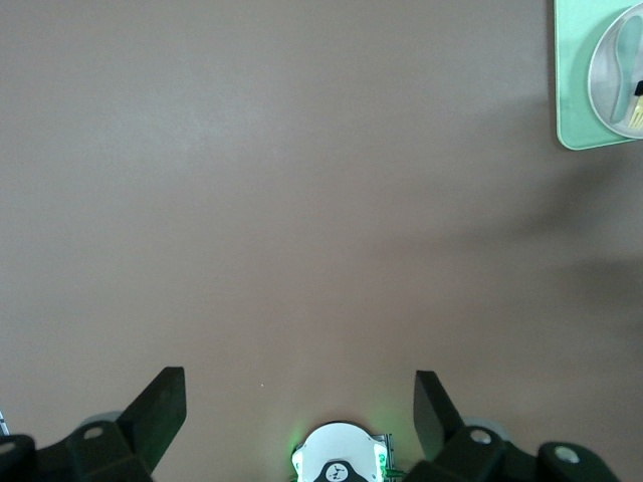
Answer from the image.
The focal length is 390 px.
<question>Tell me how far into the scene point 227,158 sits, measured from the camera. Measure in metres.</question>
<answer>Around 0.637 m</answer>
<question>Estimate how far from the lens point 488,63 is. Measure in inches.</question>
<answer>Around 23.6 in</answer>
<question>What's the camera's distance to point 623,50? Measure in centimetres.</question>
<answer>Around 57.7 cm</answer>
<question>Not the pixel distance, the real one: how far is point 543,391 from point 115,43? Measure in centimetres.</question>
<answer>Around 96.0 cm</answer>
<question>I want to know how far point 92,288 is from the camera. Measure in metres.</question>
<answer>Around 0.694 m</answer>
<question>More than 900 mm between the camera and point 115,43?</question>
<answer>No</answer>
